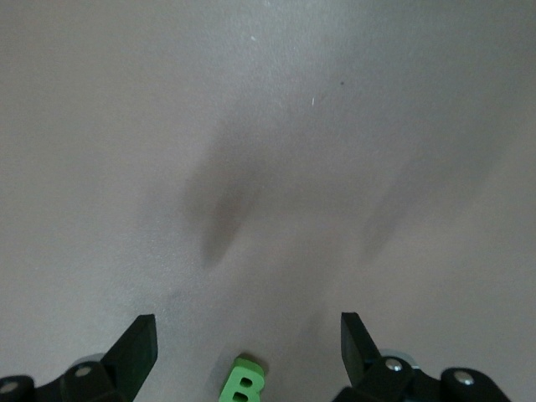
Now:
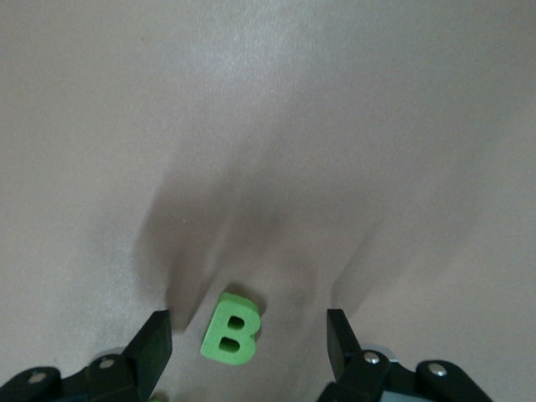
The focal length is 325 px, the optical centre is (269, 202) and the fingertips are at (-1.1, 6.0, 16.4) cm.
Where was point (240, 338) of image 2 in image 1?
[248, 393]
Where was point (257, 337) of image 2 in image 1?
[261, 392]
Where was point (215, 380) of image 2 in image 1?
out of view
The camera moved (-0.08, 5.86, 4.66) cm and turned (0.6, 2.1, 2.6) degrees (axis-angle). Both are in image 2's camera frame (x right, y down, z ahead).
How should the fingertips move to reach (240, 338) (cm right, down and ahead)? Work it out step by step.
Match in image 1: (248, 393)
Lens distortion: small
Corrected for the turn = (248, 393) rotated by (-0.6, -2.1, -2.6) degrees = (245, 399)
Disparity in y = 399 − 338 = 61 px
Pixels from centre = 399 − 202 = 197 px
Depth = (focal length × move down − pixels from centre × move ahead) ÷ disparity = (325 × 5.86 − 197 × 4.66) ÷ 61 = (1904.5 − 918.02) ÷ 61 = 986.48 ÷ 61 = 16.2 cm
Right of the camera = (x − centre x) × depth ÷ focal length = (240 − 269) × 16.2 ÷ 325 = -1.4 cm
Down from the camera = (y − centre y) × depth ÷ focal length = (338 − 202) × 16.2 ÷ 325 = 6.8 cm
From the fingertips = (right, down, depth) − fingertips = (-1.4, 6.8, 16.2) − (-1.1, 6.0, 16.4) = (-0.3, 0.8, -0.2) cm
Between the fingers? yes
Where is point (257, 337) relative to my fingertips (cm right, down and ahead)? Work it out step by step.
Match in image 1: (261, 392)
Lens distortion: small
Corrected for the turn = (261, 392) rotated by (-0.6, -2.1, -2.6) degrees = (258, 397)
Disparity in y = 397 − 337 = 60 px
Pixels from centre = 397 − 202 = 195 px
Depth = (focal length × move down − pixels from centre × move ahead) ÷ disparity = (325 × 5.86 − 195 × 4.66) ÷ 60 = (1904.5 − 908.7) ÷ 60 = 995.8 ÷ 60 = 16.6 cm
Right of the camera = (x − centre x) × depth ÷ focal length = (257 − 269) × 16.6 ÷ 325 = -0.6 cm
Down from the camera = (y − centre y) × depth ÷ focal length = (337 − 202) × 16.6 ÷ 325 = 6.9 cm
From the fingertips = (right, down, depth) − fingertips = (-0.6, 6.9, 16.6) − (-1.1, 6.0, 16.4) = (0.5, 0.9, 0.2) cm
Between the fingers? yes
